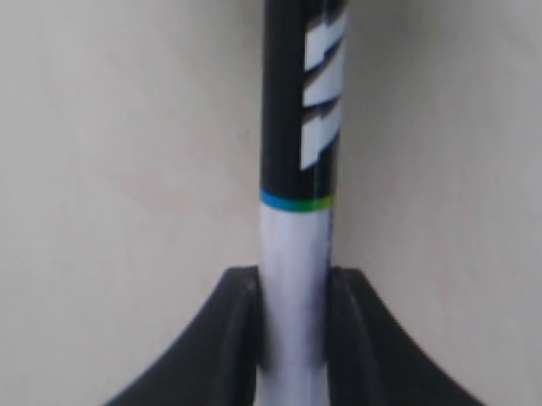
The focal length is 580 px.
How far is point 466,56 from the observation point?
0.415ft

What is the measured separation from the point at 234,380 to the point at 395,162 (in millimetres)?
74

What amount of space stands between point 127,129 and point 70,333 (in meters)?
0.06

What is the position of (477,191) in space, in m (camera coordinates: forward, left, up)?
(0.137, -0.049, 0.003)

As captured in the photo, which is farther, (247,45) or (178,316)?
(178,316)

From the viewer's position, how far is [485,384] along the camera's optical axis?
0.16 meters

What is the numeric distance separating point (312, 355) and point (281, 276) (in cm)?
1.7

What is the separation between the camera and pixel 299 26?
0.09m

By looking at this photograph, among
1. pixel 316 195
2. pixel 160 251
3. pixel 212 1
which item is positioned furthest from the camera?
pixel 160 251

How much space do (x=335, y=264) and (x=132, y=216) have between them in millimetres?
53

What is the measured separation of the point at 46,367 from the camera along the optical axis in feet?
0.55

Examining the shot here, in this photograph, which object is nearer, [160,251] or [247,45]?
[247,45]

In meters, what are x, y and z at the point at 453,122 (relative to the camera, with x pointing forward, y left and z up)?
(0.132, -0.042, 0.019)

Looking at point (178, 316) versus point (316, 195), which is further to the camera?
point (178, 316)

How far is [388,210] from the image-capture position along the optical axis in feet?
0.46

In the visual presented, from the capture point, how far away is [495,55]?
0.413 ft

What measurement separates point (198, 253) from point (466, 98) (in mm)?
76

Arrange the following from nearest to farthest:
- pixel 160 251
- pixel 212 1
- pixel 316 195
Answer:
pixel 316 195
pixel 212 1
pixel 160 251

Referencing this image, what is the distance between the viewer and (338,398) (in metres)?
0.10

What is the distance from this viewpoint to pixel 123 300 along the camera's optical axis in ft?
0.52

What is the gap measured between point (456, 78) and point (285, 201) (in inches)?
2.25

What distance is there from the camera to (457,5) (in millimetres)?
123

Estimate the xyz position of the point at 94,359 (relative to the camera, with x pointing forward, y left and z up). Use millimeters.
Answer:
(166, 48, -42)
